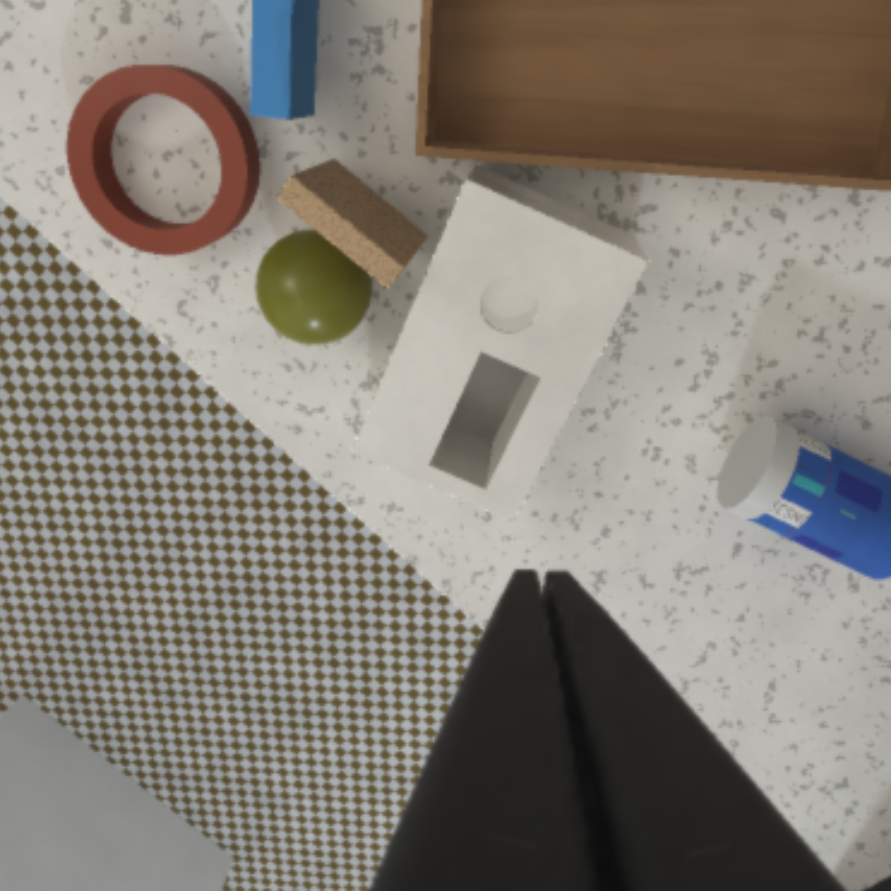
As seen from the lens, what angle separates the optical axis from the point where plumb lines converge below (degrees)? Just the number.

25

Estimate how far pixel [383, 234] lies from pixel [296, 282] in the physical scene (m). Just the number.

0.055

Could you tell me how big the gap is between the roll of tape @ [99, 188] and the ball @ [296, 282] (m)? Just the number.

0.028

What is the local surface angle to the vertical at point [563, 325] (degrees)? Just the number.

90

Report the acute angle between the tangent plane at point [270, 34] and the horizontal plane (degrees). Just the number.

0

